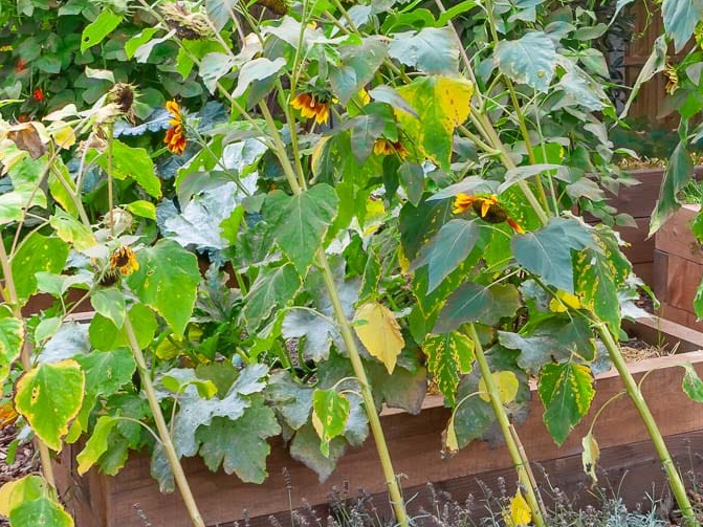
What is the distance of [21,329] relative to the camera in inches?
86.3

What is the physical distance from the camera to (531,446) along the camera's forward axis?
326cm

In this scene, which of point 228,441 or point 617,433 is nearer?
point 228,441

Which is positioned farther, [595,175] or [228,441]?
[595,175]

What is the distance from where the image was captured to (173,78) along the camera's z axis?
4.68 m

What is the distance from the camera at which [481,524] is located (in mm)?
3127

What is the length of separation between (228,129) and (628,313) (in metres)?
1.52

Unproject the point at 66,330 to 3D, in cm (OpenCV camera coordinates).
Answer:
(-66, 16, 265)

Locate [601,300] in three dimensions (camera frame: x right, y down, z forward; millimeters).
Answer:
(561, 83, 2611)

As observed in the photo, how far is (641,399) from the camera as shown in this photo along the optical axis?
287 centimetres

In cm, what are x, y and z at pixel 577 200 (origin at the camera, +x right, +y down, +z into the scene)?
(78, -22, 406)

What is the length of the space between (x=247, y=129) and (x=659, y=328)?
1907mm

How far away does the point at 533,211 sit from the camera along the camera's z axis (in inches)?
109

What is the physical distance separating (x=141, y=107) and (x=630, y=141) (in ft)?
11.1

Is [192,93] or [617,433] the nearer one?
[617,433]

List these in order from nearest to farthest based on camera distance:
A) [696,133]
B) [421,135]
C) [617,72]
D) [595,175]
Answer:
[421,135] < [696,133] < [595,175] < [617,72]

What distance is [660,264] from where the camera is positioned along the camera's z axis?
17.0 feet

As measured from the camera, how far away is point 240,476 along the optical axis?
2.72 meters

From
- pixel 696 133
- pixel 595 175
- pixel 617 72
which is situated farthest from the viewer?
pixel 617 72

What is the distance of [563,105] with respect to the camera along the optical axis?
9.88ft

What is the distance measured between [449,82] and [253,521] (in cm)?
125

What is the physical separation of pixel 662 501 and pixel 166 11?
1.93 m

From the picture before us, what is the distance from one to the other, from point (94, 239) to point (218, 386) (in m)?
0.73
